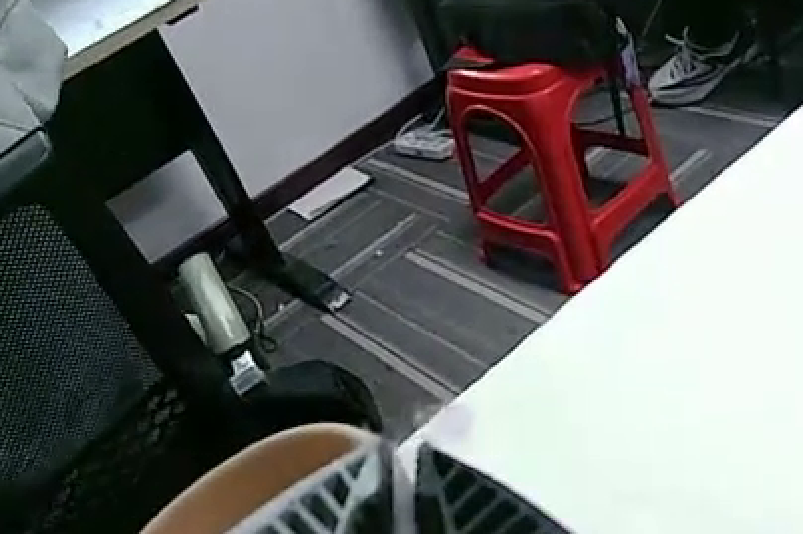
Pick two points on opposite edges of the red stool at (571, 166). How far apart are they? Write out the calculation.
Physical size ≈ 41.7 cm
Edge pixels: (469, 192), (658, 145)
Size in the image = √((658 - 469)² + (192 - 145)²) = 195 px
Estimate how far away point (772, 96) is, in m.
2.164
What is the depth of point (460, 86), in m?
1.800
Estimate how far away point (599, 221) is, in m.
1.833
